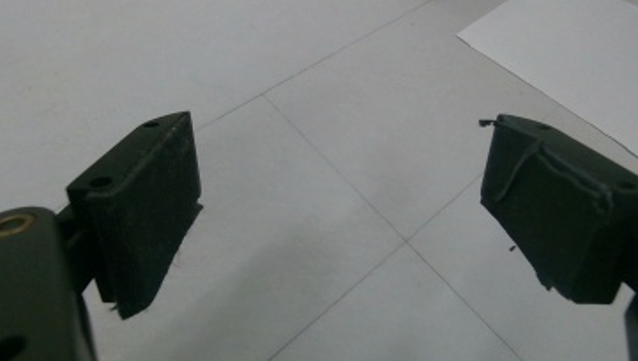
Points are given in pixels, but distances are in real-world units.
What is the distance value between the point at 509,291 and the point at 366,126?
0.277 ft

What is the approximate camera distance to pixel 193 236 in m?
0.14

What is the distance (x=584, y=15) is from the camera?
0.22 metres

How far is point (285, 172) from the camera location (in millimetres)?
154

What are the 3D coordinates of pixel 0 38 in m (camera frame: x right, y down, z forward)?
(-0.157, -0.070, 0.183)

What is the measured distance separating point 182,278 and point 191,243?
0.042 feet

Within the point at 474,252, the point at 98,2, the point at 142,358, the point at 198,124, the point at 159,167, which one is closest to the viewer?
the point at 159,167

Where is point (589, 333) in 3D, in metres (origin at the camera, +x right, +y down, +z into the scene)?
(0.091, 0.051, 0.129)

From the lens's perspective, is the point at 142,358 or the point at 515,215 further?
the point at 142,358

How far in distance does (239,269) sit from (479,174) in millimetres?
104

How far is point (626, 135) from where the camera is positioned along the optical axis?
0.17 metres

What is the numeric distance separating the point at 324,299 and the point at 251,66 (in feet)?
0.38

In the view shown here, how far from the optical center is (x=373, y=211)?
14.8 cm

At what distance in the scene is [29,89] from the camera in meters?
0.17

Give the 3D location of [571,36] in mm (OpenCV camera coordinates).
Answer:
(137, -79, 206)

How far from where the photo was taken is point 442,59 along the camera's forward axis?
0.19 m

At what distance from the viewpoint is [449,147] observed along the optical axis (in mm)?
166

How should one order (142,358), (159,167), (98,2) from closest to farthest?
(159,167), (142,358), (98,2)

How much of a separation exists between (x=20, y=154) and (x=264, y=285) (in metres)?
0.11

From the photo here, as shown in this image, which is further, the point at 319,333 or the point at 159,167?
the point at 319,333

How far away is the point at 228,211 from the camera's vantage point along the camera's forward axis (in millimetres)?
144

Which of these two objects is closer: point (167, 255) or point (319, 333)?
point (167, 255)

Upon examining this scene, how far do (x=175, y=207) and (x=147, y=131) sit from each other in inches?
0.75
